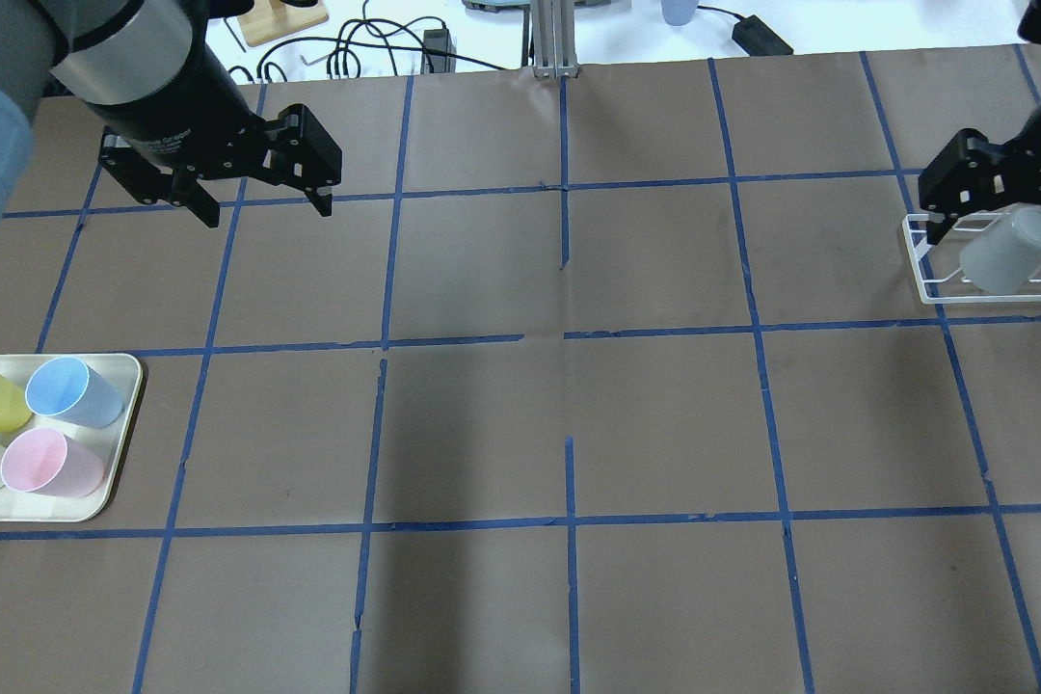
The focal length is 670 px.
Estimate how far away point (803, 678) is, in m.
0.71
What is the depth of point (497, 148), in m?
1.02
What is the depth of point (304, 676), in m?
0.73
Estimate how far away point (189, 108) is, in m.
0.39
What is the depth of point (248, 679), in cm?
73.5
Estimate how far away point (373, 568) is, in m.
0.77
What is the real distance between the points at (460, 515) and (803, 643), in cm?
40.2
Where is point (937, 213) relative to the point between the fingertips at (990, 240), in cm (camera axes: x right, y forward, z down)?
-5.7, -2.7, -1.6
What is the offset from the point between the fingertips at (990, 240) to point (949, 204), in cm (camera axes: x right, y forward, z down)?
-5.6, -4.1, -1.9
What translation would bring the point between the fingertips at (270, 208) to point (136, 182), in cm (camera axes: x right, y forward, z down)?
-6.6, -6.7, -0.5
